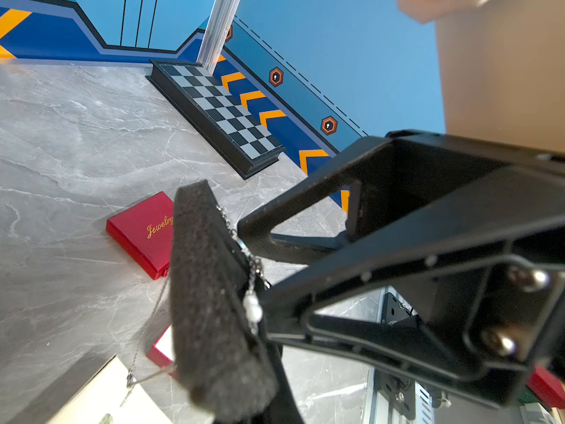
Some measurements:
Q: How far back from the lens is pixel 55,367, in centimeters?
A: Maybe 18.7 cm.
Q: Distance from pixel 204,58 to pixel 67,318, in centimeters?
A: Roughly 72.4 cm in a straight line.
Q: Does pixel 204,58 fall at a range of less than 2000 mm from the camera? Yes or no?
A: yes
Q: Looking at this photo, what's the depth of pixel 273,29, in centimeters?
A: The camera is 62.1 cm from pixel 273,29.
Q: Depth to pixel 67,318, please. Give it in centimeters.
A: Somewhere near 20.8 cm.
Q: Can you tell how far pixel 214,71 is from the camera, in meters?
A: Estimated at 0.726 m.
